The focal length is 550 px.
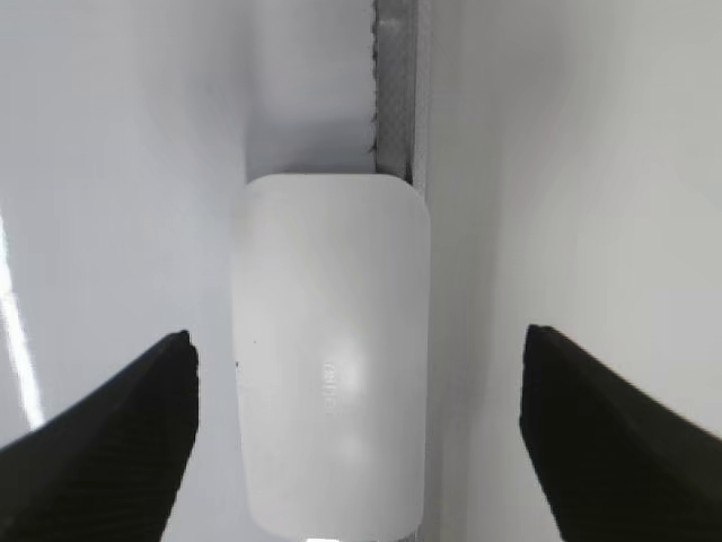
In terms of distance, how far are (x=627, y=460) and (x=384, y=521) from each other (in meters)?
0.18

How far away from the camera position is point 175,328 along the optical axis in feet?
0.73

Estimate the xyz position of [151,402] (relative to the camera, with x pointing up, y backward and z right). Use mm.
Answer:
(-26, -96, -37)

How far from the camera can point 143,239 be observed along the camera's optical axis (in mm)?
211

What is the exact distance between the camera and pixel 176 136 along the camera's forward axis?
200 millimetres

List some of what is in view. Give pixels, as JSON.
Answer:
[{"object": "eraser", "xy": [334, 361]}]

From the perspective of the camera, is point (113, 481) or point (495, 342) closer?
point (113, 481)

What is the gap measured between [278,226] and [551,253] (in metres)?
0.11

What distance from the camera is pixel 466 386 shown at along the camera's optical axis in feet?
0.78

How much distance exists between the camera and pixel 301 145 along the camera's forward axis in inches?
7.97

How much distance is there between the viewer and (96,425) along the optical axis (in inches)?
3.25

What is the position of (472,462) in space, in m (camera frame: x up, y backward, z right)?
(-0.094, -0.247, 0.048)

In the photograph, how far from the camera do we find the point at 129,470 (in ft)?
0.29

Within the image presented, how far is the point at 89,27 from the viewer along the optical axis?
18.9 centimetres

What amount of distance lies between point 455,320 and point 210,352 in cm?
10.1

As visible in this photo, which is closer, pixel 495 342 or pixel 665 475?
pixel 665 475

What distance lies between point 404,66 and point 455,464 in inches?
6.70
